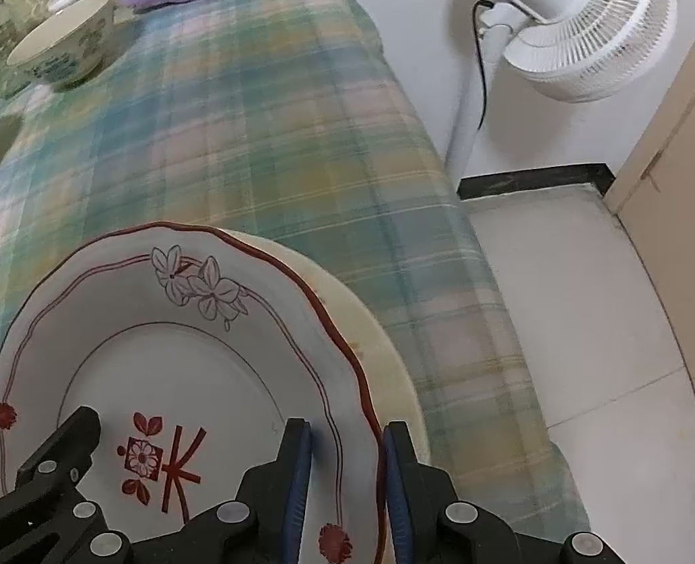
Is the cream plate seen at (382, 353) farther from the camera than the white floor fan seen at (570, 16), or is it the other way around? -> the white floor fan
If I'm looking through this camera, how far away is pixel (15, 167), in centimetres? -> 28.1 centimetres
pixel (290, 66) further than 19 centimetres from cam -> yes
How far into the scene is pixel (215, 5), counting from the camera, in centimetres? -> 36.9 centimetres
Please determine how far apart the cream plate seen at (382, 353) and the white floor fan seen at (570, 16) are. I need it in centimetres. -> 51.6 centimetres
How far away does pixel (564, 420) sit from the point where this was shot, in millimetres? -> 831 millimetres
